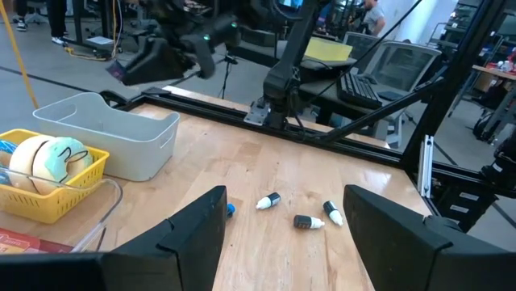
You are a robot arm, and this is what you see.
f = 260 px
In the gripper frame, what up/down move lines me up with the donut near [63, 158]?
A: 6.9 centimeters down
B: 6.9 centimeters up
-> A: 6.9 centimeters down
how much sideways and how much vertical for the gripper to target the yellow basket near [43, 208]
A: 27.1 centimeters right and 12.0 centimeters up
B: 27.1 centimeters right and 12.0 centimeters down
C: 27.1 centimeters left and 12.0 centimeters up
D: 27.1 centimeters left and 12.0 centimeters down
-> D: 27.1 centimeters left and 12.0 centimeters down
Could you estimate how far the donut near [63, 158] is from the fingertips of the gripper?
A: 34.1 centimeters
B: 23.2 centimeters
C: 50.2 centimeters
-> A: 34.1 centimeters
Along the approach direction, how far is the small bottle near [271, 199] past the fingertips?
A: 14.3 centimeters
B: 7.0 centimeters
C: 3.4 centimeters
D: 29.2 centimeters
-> D: 29.2 centimeters
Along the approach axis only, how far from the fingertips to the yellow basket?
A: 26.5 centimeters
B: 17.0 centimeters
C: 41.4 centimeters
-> B: 17.0 centimeters
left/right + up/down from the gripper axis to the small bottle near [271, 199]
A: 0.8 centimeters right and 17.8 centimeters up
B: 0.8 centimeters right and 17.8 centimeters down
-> B: 0.8 centimeters right and 17.8 centimeters down
